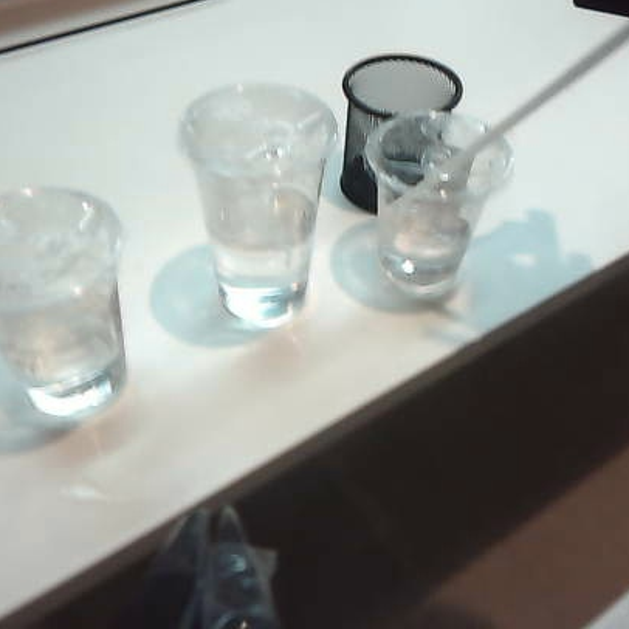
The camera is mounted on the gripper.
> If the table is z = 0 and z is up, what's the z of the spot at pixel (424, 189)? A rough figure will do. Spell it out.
four inches
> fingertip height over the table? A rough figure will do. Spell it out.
twelve inches
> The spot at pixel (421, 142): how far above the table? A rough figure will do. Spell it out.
four inches
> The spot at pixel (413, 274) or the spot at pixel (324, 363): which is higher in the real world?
the spot at pixel (413, 274)
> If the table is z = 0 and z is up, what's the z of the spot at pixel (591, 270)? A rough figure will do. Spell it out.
zero inches
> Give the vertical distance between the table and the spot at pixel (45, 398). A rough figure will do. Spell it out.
one inch
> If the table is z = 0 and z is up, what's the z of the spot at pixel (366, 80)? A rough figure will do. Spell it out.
four inches
